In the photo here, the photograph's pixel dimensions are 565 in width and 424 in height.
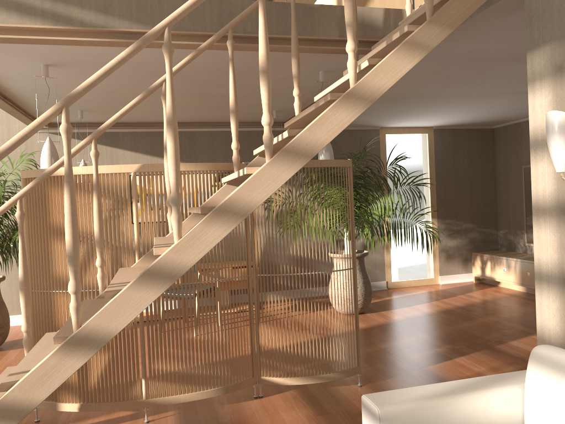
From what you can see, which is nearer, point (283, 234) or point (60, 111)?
point (60, 111)

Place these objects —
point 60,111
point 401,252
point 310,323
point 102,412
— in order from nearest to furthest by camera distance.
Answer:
point 60,111 < point 102,412 < point 310,323 < point 401,252

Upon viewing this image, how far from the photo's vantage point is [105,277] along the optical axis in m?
2.91

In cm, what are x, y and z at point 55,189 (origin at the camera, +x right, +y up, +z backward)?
(-144, 15, -310)

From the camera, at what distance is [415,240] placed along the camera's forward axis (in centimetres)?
741

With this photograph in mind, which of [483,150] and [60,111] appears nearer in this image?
[60,111]

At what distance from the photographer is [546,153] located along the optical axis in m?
2.41

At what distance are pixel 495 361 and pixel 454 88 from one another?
257cm

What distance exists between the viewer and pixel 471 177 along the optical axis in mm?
7622

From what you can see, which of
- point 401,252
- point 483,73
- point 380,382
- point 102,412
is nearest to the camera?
point 102,412

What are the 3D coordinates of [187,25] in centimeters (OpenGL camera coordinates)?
(-61, 119, -313)

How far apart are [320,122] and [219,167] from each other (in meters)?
1.19

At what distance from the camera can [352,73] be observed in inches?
89.9

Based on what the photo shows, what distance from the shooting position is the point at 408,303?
6.21m

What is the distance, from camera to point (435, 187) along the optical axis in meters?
7.47

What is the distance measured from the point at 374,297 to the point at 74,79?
459cm

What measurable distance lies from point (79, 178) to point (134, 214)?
0.41 metres

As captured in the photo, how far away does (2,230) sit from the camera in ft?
16.9

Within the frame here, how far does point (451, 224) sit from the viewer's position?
24.8ft

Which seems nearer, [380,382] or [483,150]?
[380,382]

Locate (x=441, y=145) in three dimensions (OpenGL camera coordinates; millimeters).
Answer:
(2428, 1018, -7489)

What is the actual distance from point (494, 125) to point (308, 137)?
6.34m

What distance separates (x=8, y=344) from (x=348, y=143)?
4941mm
